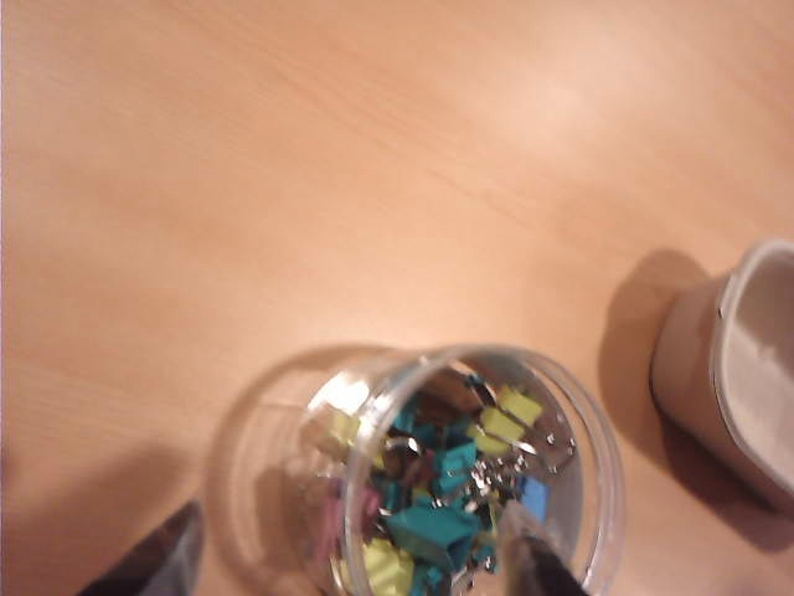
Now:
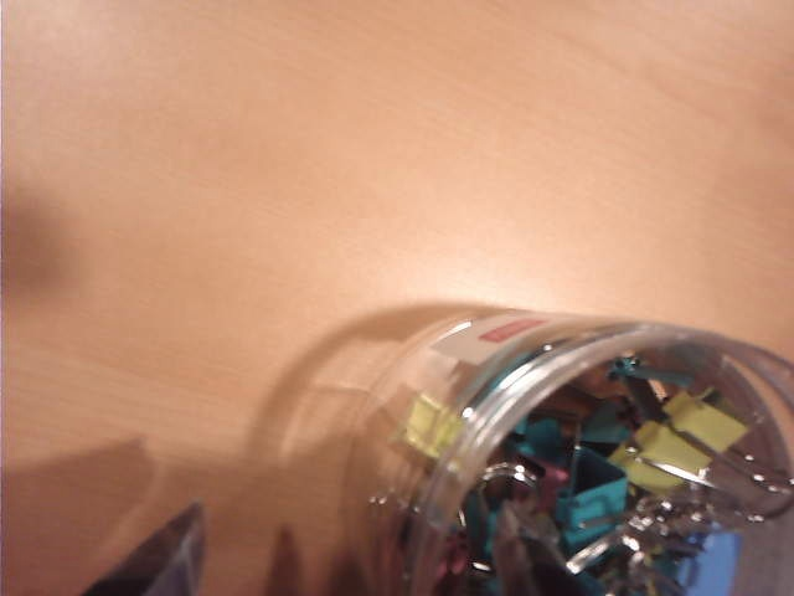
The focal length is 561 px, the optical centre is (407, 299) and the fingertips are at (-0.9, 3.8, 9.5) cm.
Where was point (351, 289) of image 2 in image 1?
[290, 333]
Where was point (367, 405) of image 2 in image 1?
[301, 417]
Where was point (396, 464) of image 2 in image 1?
[322, 458]
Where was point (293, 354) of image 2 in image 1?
[247, 380]
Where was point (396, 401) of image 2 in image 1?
[321, 413]
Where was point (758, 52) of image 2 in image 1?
[556, 190]
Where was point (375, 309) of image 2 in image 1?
[308, 347]
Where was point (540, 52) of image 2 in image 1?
[419, 183]
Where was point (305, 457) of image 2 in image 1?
[255, 459]
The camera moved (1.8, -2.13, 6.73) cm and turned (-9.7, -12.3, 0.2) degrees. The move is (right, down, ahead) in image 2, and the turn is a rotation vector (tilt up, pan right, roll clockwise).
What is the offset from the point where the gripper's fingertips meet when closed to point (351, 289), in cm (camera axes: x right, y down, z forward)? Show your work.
Match in image 1: (290, 333)
Lens distortion: small
With the camera's turn undone = (290, 333) rotated by (9.7, 12.3, -0.2) degrees = (412, 238)
Parallax in x = 412 − 351 = 61 px
Pixels from centre = 412 − 407 = 5 px
Depth = (focal length × move right − pixels from centre × move ahead) / parallax = (561 × 1.8 − 5 × 6.73) / 61 = (1009.8 − 33.65) / 61 = 976.15 / 61 = 16.0 cm
Right of the camera = (x − centre x) × depth / focal length = (351 − 407) × 16.0 / 561 = -1.6 cm
Down from the camera = (y − centre y) × depth / focal length = (289 − 299) × 16.0 / 561 = -0.3 cm
From the fingertips = (right, down, depth) − fingertips = (-1.6, -0.3, 16.0) − (-0.9, 3.8, 9.5) = (-0.7, -4.1, 6.5) cm
Between the fingers? no
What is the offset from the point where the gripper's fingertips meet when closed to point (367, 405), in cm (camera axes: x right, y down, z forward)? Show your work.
Match in image 1: (301, 417)
Lens distortion: small
With the camera's turn undone = (301, 417) rotated by (9.7, 12.3, -0.2) degrees = (424, 319)
Parallax in y = 319 − 405 = -86 px
Pixels from centre = 319 − 299 = 20 px
Depth = (focal length × move down − pixels from centre × move ahead) / parallax = (561 × (-2.13) − 20 × 6.73) / (-86) = (-1194.93 − 134.6) / (-86) = -1329.53 / (-86) = 15.5 cm
Right of the camera = (x − centre x) × depth / focal length = (367 − 407) × 15.5 / 561 = -1.1 cm
Down from the camera = (y − centre y) × depth / focal length = (405 − 299) × 15.5 / 561 = 2.9 cm
From the fingertips = (right, down, depth) − fingertips = (-1.1, 2.9, 15.5) − (-0.9, 3.8, 9.5) = (-0.2, -0.9, 6.0) cm
Between the fingers? no
